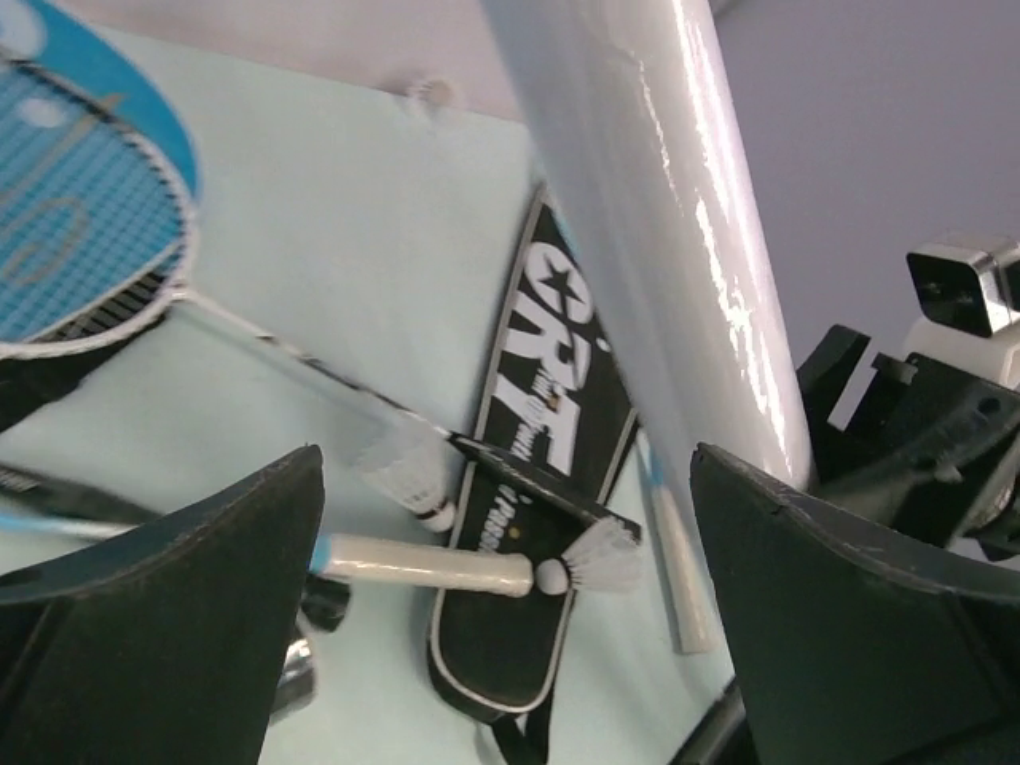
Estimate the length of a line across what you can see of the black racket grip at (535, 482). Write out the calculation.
Real size ≈ 17.8 cm
Endpoints: (450, 437), (640, 538)
Size in the image = sqrt((640 - 450)^2 + (538 - 437)^2) = 215 px
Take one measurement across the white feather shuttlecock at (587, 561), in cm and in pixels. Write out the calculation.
Real size ≈ 4.6 cm
Endpoints: (586, 530), (589, 589)
Size in the image = sqrt((589 - 586)^2 + (589 - 530)^2) = 59 px
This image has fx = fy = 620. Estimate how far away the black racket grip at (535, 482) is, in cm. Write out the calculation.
Distance = focal length * real size / size in the image = 620 * 17.8 / 215 = 51.3 cm
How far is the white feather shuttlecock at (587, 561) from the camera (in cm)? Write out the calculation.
Distance = focal length * real size / size in the image = 620 * 4.6 / 59 = 48.3 cm
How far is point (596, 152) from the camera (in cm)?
20.6
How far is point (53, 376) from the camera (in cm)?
33.5
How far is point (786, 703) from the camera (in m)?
0.099
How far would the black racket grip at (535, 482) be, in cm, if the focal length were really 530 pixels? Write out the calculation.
Distance = focal length * real size / size in the image = 530 * 17.8 / 215 = 43.9 cm
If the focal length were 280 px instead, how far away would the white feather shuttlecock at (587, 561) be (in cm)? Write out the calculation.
Distance = focal length * real size / size in the image = 280 * 4.6 / 59 = 21.8 cm
